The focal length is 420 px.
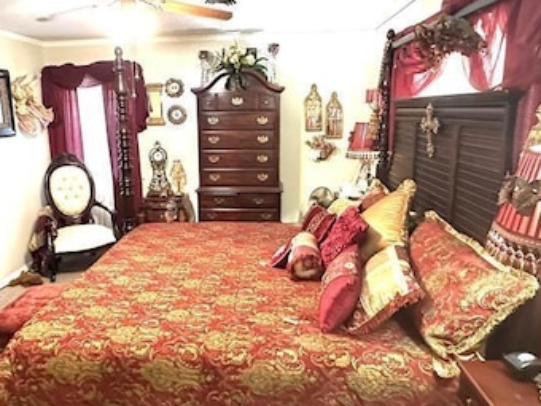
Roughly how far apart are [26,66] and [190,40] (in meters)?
1.71

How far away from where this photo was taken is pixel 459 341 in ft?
5.34

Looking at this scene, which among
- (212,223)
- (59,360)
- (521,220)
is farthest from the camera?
(212,223)

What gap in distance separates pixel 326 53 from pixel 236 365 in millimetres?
3633

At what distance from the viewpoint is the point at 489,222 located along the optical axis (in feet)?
6.42

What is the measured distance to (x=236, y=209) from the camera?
4362 mm

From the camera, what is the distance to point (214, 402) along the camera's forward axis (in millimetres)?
1628

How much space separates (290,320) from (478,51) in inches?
59.2

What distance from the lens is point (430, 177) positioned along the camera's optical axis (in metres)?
2.60

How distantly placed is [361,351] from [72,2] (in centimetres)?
287

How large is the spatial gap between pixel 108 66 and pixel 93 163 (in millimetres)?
1099

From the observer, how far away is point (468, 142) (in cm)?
216

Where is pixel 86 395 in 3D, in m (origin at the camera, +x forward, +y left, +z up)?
(1.62, 0.72, -0.75)

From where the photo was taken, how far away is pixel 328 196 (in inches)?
177

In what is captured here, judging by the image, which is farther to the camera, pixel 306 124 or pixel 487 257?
pixel 306 124

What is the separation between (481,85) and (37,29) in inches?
146

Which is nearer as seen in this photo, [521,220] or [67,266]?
[521,220]

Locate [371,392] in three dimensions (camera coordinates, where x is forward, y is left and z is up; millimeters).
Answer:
(1614, -357, -684)

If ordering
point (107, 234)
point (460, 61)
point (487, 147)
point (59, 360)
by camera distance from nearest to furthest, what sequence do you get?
1. point (59, 360)
2. point (487, 147)
3. point (460, 61)
4. point (107, 234)

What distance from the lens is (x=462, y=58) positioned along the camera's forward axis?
2.31 metres

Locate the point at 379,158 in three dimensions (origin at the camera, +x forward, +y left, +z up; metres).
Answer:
(3.47, -0.85, 0.36)

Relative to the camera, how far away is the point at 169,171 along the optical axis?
4.64m

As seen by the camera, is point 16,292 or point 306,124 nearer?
point 16,292
